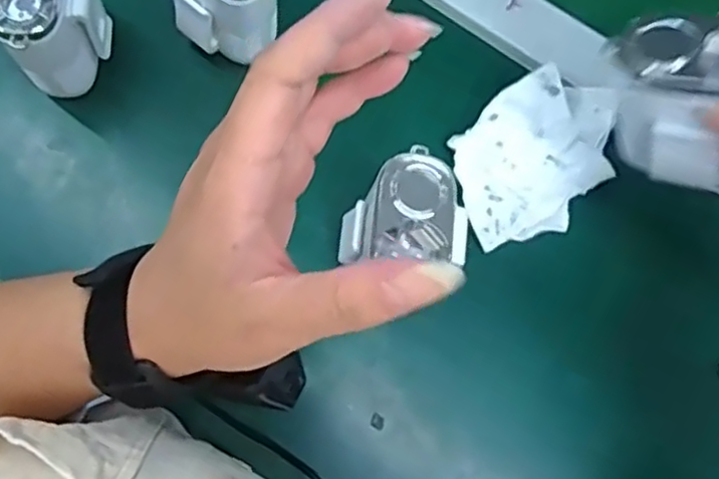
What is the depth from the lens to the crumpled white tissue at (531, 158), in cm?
39.4
